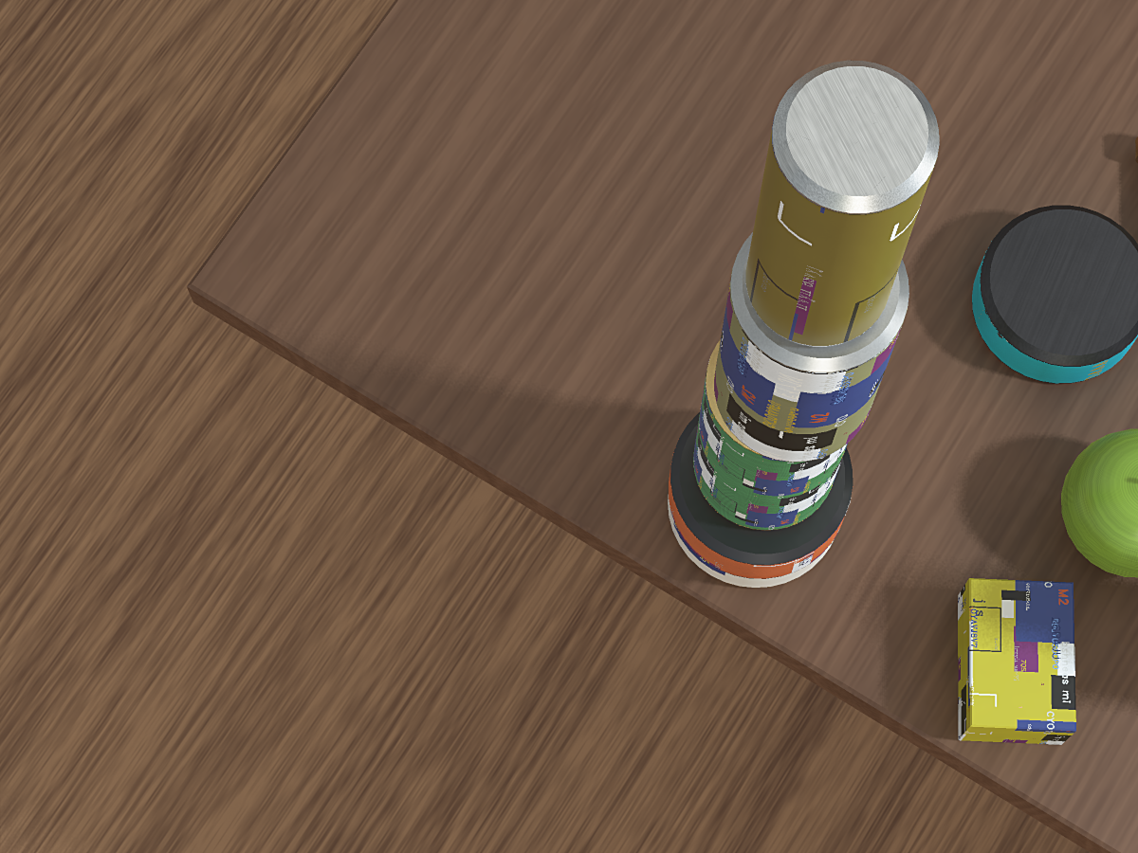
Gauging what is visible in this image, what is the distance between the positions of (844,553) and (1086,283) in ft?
0.585

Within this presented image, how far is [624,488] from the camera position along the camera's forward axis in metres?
1.196

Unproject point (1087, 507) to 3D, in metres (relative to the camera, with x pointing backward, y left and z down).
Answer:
(-1.138, -0.243, 0.038)

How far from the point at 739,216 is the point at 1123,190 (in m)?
0.198

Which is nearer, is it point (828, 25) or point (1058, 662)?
point (1058, 662)

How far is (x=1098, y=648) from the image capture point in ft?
3.843

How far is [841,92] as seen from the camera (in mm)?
769

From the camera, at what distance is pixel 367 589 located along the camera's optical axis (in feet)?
6.185

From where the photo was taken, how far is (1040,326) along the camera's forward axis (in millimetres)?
1184

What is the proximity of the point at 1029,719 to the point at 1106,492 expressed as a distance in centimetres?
11.2

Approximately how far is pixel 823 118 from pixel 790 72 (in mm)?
507

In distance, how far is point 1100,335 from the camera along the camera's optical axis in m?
1.183

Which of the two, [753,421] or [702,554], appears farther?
[702,554]

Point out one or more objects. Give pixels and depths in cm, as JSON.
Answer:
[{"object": "box", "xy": [1016, 662], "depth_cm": 113.1}]

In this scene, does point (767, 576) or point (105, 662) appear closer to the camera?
point (767, 576)

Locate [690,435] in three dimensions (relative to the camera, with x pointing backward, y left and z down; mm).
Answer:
(-1131, -57, 4)

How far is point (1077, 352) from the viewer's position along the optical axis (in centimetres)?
118.0

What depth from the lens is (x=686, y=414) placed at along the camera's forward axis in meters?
1.208
